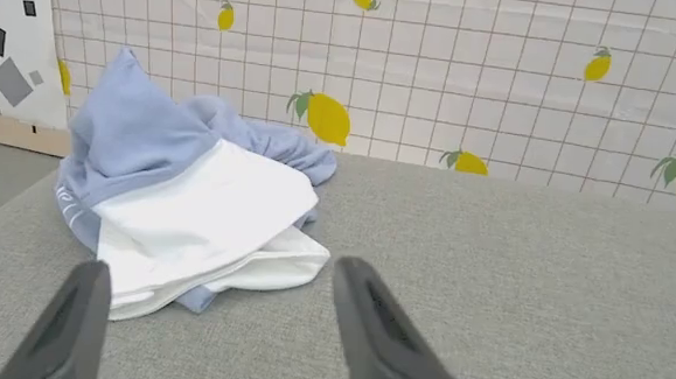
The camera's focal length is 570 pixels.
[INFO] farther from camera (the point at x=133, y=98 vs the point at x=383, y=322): the point at x=133, y=98
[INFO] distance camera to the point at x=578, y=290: 37.6 centimeters
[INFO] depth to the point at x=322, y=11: 99.1 centimeters
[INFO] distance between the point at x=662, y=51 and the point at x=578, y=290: 69.0 centimeters
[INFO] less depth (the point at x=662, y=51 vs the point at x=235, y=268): the point at x=235, y=268
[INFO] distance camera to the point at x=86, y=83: 112.7 centimeters
